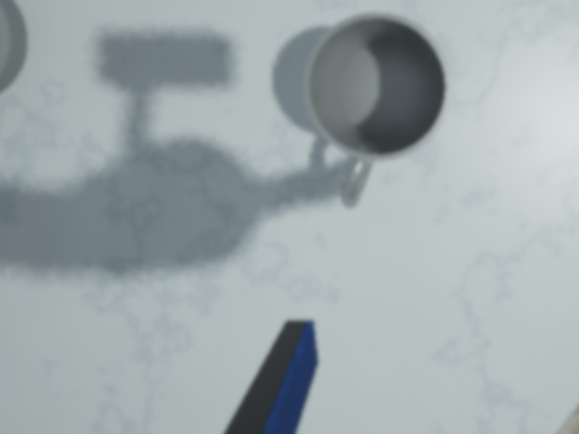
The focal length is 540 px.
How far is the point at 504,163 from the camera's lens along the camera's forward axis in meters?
0.36

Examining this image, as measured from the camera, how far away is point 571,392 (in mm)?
384

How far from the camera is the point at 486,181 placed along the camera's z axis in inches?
14.40

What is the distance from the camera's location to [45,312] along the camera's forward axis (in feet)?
1.51
